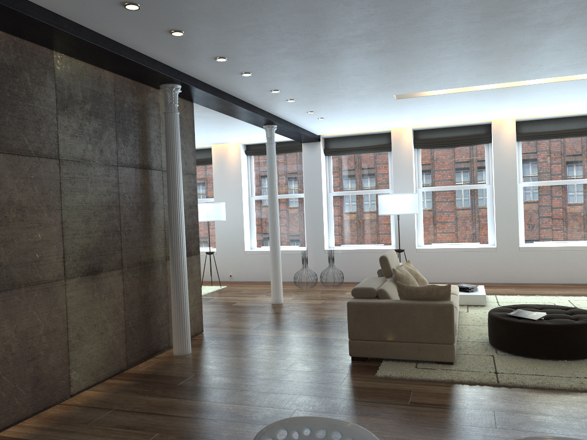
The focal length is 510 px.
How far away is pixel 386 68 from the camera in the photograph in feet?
18.0

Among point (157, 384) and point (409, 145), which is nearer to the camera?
point (157, 384)

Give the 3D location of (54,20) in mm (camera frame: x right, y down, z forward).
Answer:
(-1726, -1441, 3666)

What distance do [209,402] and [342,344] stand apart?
2.00m

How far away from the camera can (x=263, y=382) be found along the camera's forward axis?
14.6 ft

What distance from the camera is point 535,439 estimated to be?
56.2 inches

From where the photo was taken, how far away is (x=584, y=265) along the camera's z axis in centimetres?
894

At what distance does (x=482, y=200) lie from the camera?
32.0 ft

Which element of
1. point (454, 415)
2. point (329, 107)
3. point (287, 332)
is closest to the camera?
point (454, 415)

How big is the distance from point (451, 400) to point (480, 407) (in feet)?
0.73

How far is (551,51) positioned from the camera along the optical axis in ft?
16.8

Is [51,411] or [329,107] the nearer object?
[51,411]

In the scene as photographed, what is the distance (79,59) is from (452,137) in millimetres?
7303

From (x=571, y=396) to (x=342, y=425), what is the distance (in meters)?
3.11

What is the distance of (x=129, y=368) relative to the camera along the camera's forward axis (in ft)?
16.5

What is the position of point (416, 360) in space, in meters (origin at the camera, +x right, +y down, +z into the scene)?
(1.18, 1.34, 4.86)

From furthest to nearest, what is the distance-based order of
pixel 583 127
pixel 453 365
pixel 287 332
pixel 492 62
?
pixel 583 127
pixel 287 332
pixel 492 62
pixel 453 365

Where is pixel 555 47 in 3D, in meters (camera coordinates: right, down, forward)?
(2.56, -1.69, 4.98)

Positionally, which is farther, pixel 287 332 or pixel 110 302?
pixel 287 332

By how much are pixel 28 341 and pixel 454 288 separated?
5077 millimetres

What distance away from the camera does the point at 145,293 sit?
209 inches

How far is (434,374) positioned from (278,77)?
3.49m

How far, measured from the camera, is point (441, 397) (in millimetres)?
3958
